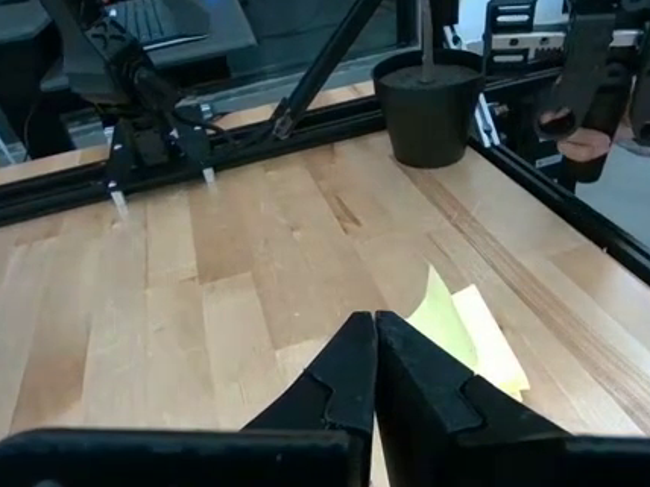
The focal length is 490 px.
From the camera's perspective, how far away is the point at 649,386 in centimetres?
30.1

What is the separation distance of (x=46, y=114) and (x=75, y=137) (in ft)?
0.188

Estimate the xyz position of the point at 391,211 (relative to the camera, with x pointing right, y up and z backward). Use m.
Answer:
(0.065, 0.031, -0.484)

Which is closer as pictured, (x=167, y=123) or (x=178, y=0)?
(x=167, y=123)

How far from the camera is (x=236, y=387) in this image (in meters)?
0.339

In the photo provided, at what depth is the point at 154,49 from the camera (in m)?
0.812

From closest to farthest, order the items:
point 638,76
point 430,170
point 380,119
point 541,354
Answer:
1. point 638,76
2. point 541,354
3. point 430,170
4. point 380,119

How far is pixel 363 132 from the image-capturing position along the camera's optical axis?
0.627 meters

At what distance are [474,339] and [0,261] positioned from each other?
1.545 ft

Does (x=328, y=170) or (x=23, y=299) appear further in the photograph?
(x=328, y=170)

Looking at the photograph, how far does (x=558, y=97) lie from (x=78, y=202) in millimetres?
506

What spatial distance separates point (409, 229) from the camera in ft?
1.503

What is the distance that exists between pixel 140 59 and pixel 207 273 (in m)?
0.249

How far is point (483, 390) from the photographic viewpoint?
68 millimetres

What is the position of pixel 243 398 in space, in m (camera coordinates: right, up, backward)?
(-0.055, -0.105, -0.331)

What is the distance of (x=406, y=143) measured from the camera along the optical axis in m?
0.529

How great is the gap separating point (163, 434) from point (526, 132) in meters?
0.727

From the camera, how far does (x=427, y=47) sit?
50.1 centimetres

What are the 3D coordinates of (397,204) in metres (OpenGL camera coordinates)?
(0.072, 0.039, -0.493)

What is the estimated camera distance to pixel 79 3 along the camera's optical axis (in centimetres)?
46.0

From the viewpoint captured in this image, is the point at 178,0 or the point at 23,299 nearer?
the point at 23,299

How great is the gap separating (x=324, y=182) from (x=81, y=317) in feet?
0.903

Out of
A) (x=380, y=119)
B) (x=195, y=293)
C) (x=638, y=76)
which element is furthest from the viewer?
(x=380, y=119)
